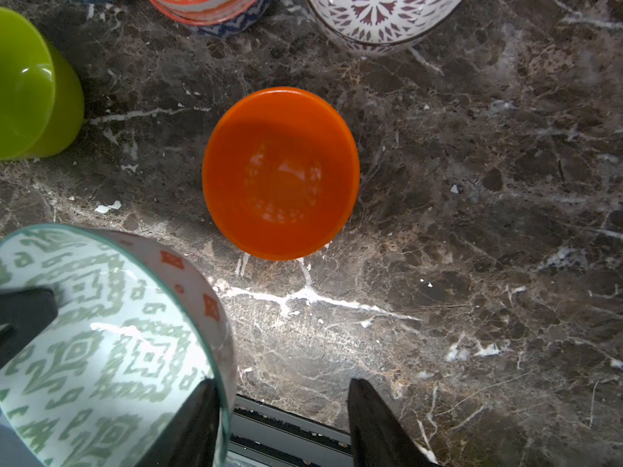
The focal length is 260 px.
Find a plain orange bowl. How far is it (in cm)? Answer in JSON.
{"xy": [280, 173], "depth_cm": 22.3}
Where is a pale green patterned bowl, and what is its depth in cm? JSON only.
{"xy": [104, 347], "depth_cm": 14.3}
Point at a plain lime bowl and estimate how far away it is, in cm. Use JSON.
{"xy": [3, 81], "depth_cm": 24.9}
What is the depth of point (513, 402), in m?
0.23
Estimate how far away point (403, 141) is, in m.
0.23
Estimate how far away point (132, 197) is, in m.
0.26
